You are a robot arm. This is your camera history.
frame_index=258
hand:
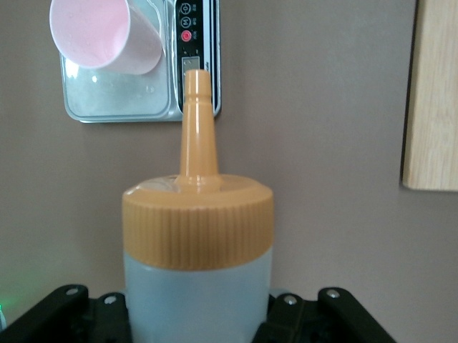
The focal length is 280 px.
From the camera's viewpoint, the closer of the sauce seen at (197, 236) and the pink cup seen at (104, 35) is the sauce.
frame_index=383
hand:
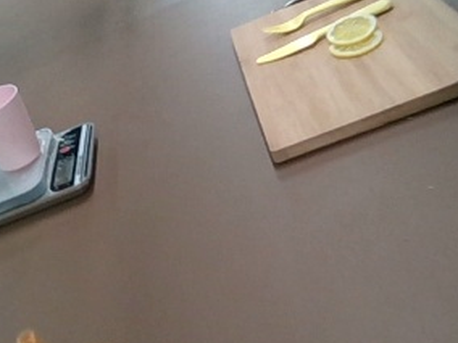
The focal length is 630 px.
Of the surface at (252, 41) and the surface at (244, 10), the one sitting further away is the surface at (244, 10).
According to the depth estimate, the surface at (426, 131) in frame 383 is 58.0 centimetres from the camera.
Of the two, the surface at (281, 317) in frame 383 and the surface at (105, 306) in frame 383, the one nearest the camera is the surface at (281, 317) in frame 383.
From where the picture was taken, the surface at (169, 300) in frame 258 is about 7.4 centimetres away.
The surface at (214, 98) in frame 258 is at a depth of 31.8 centimetres.
